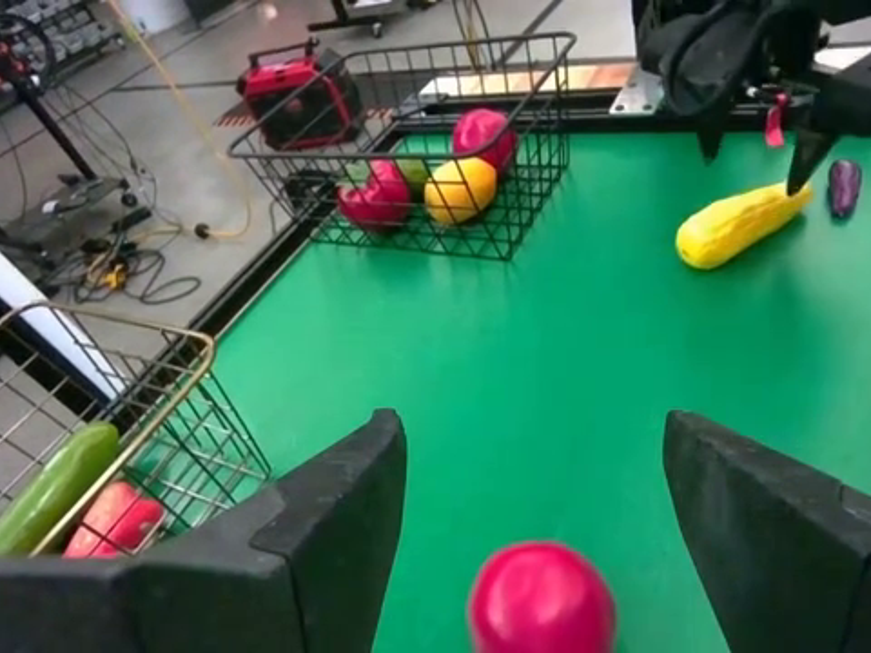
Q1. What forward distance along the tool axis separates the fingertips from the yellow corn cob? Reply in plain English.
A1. Approx. 13.4 inches.

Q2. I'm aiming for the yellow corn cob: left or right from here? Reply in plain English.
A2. Right, I think.

